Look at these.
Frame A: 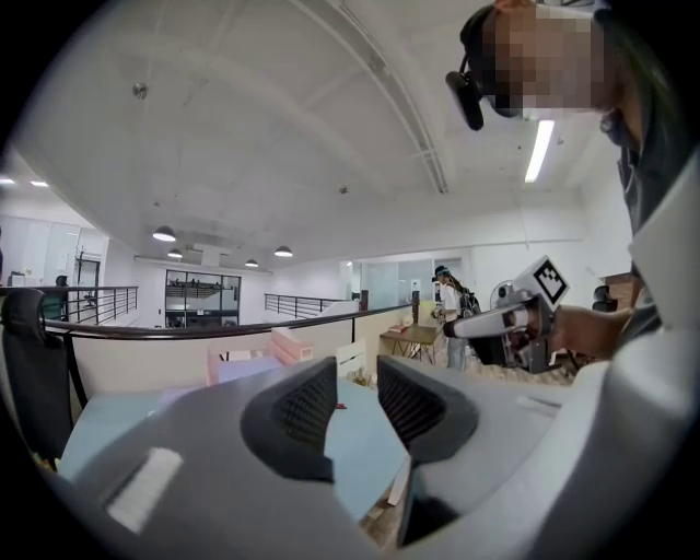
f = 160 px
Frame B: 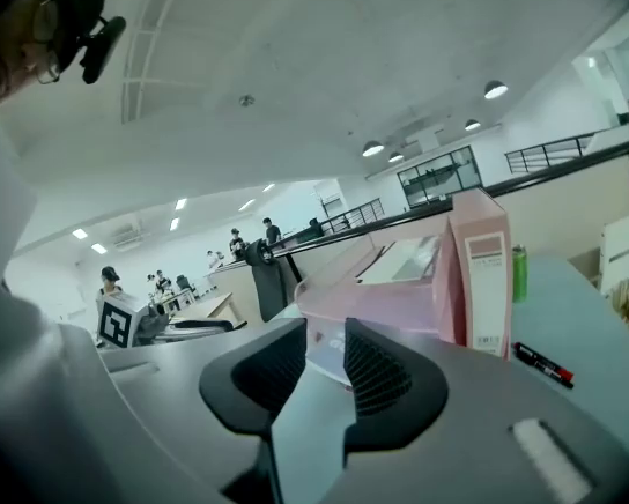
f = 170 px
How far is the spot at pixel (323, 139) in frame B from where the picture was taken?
3.74 m
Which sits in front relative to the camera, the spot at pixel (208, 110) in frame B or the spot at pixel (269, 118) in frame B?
the spot at pixel (208, 110) in frame B
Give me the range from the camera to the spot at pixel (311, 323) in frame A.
1.14 m
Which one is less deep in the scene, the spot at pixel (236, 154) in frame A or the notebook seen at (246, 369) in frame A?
the notebook seen at (246, 369) in frame A
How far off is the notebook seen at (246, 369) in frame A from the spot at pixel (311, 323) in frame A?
0.73 m
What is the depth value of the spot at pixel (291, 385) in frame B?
0.08 m
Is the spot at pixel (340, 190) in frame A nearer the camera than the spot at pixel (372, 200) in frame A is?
yes
